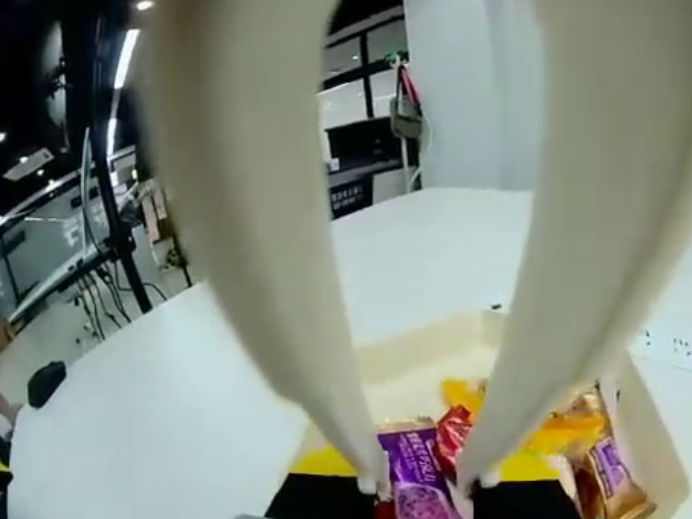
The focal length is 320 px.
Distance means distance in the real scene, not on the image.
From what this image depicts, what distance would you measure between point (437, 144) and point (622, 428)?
97.79 inches

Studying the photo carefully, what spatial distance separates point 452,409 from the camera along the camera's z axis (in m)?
0.16

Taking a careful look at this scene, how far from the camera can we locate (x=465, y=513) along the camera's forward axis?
9.5 cm

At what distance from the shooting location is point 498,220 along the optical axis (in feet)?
1.81

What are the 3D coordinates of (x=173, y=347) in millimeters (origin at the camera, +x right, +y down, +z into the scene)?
(-220, 97, 350)

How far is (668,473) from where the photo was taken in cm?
6.2

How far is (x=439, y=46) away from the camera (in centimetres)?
199.9

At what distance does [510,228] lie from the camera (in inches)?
19.88

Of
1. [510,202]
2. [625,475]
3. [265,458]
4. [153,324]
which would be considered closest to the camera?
[625,475]

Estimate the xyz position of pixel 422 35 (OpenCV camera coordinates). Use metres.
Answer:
(0.470, -1.791, 2.052)

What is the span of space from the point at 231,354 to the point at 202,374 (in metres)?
0.04

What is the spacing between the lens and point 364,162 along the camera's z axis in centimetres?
233.4

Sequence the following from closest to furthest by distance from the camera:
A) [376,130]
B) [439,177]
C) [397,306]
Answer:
[397,306]
[439,177]
[376,130]

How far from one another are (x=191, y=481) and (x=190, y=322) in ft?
0.88

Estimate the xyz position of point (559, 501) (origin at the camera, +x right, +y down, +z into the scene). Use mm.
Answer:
(50, 60, 50)

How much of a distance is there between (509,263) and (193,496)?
41.4 cm

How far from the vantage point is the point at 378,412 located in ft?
0.62

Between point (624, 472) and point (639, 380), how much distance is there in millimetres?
65

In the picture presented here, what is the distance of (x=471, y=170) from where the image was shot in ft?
7.25

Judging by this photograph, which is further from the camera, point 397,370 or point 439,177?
point 439,177

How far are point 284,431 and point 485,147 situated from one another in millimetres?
2326

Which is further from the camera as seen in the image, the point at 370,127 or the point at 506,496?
the point at 370,127

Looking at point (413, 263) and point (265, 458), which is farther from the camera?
point (413, 263)
